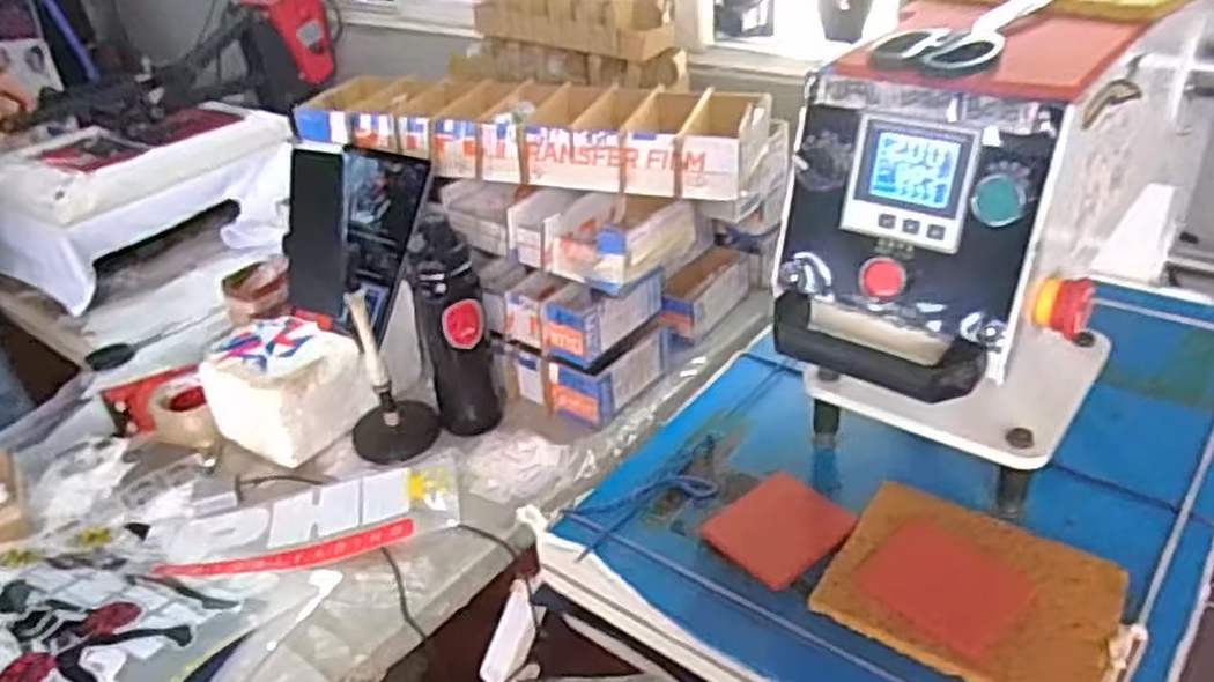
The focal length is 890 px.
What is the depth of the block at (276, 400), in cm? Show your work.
Edges: (214, 424), (359, 351)
Physical size ≈ 20.8 cm
Size in the image = √((359 − 214)² + (424 − 351)²) = 162 px
Distance from the camera = focal length × physical size ÷ size in the image = 890 × 20.8 ÷ 162 = 114.3 cm
